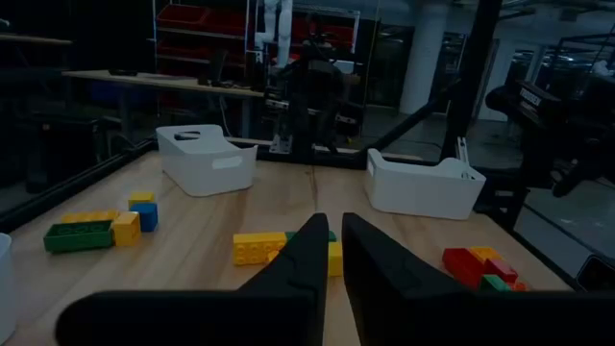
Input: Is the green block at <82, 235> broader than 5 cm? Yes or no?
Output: No.
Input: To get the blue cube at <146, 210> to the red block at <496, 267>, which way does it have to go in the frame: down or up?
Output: down
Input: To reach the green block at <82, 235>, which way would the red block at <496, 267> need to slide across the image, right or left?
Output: left
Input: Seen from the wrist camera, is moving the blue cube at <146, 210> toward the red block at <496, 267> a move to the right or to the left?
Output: right
